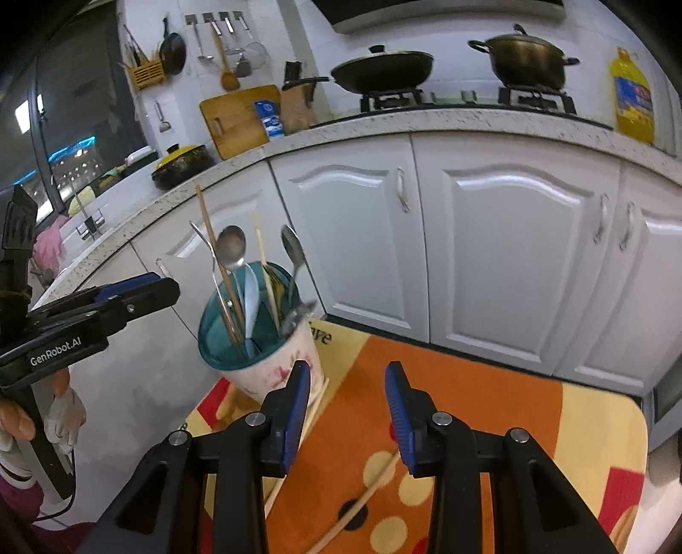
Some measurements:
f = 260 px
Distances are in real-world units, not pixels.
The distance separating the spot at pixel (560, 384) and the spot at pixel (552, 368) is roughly 56 centimeters.
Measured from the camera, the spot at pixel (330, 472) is 22 centimeters away.
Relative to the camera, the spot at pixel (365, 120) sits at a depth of 45 centimeters.
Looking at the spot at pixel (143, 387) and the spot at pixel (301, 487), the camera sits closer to the spot at pixel (301, 487).
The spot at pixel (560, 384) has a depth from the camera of 21 centimeters.
